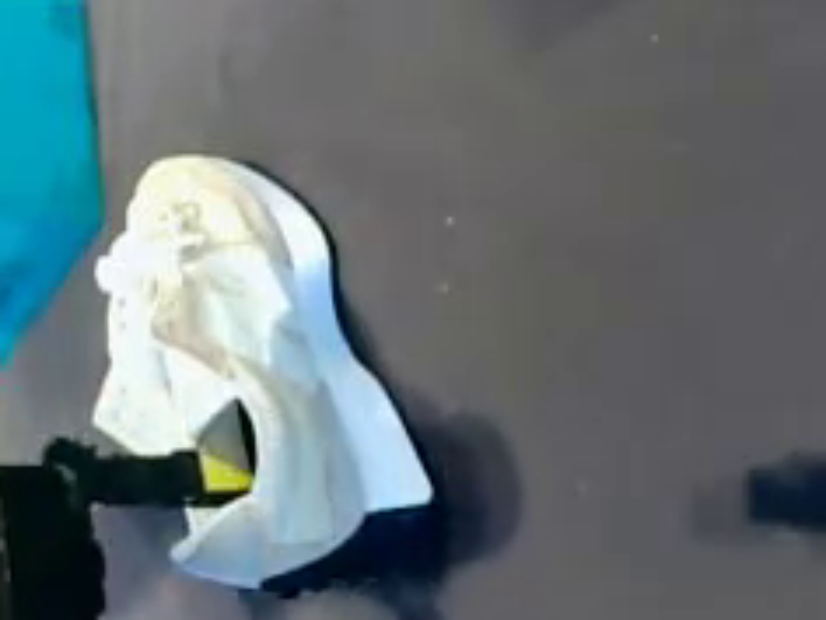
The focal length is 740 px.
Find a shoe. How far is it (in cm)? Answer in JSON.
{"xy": [243, 362], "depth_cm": 34.3}
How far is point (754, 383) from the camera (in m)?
0.250
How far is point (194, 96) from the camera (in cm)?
50.8
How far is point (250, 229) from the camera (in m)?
0.387
